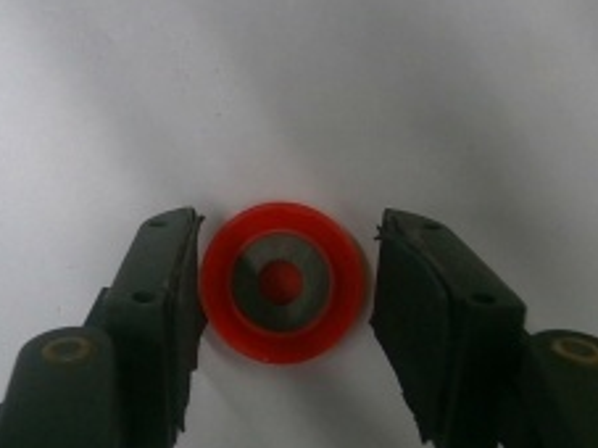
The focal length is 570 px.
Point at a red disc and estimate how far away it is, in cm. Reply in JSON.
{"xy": [309, 288], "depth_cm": 10.3}
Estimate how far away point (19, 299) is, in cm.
11.2
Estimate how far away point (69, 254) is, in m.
0.112
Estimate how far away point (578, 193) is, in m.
0.111
